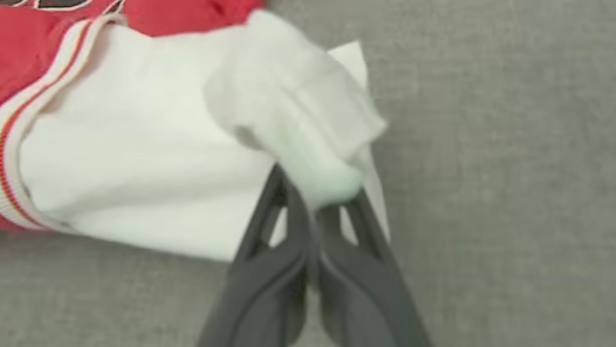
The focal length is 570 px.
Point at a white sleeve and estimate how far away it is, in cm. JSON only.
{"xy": [144, 158], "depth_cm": 13.9}
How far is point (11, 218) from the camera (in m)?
0.159
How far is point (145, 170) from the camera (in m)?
0.139
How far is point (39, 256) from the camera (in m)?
0.182
